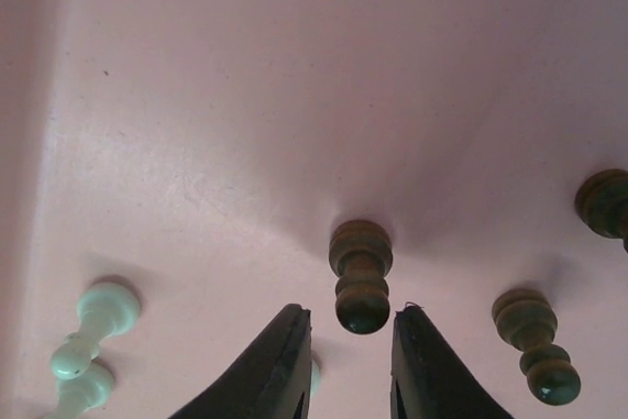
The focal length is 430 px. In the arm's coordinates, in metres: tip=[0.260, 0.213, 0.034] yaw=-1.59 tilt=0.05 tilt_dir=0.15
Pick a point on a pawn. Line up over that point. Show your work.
Pawn: at (107, 309)
Spot straight below the gripper: (355, 330)
Gap right in the image ≈ -0.066 m
Gap up in the image ≈ -0.008 m, ignoring height (the point only appears above the landing spot because of the viewpoint)
Image right, in the arm's axes = (cos(yaw), sin(yaw)) = (cos(-1.59), sin(-1.59)) = (-0.019, -1.000)
Image up, in the arm's axes = (-sin(yaw), cos(yaw)) = (1.000, -0.019)
Move = gap right · image right + gap up · image up = -0.066 · (-0.019, -1.000) + (-0.008) · (1.000, -0.019) = (-0.007, 0.066) m
New position = tip + move = (0.260, 0.213) + (-0.007, 0.066) = (0.253, 0.279) m
Length of the move = √((-0.007)² + 0.066²) = 0.066 m
Lined up to begin with (within 0.02 m)? 0.066 ≥ 0.02, so no
